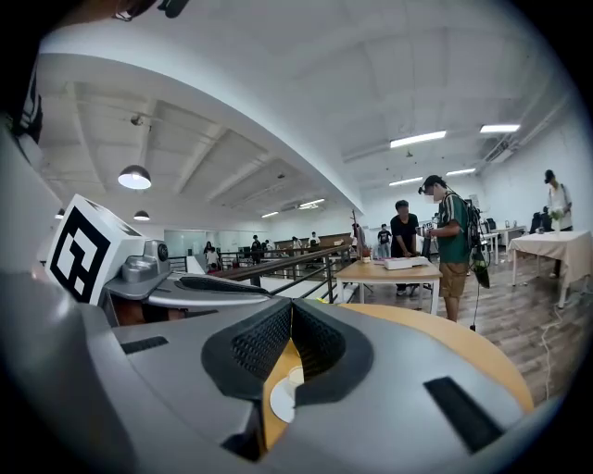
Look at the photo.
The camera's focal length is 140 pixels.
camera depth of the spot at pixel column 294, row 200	6.311 m
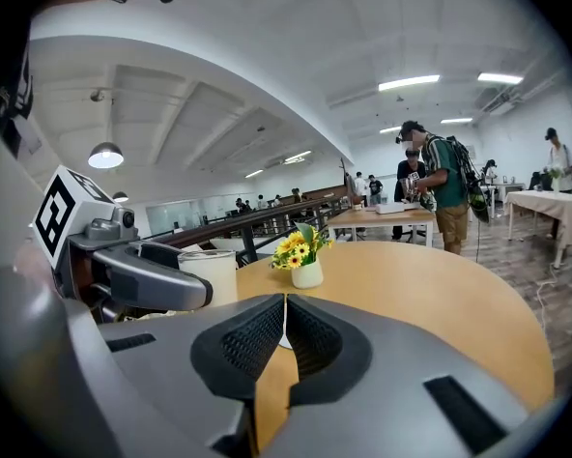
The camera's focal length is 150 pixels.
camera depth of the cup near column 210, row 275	0.118 m
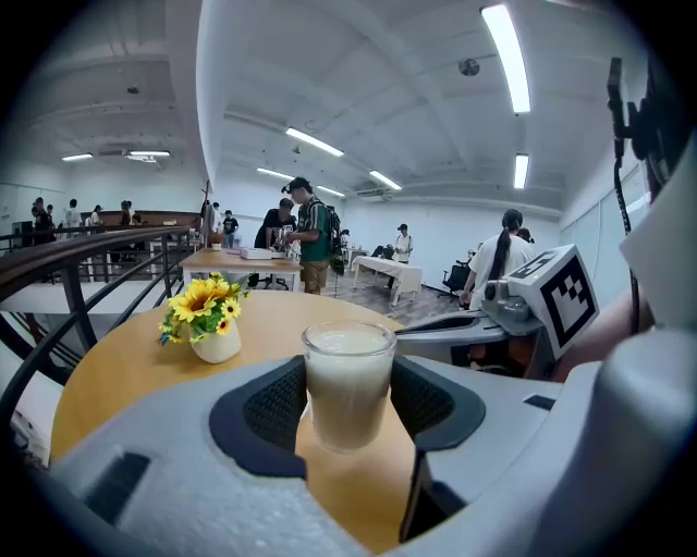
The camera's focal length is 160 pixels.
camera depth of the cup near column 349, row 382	0.074 m
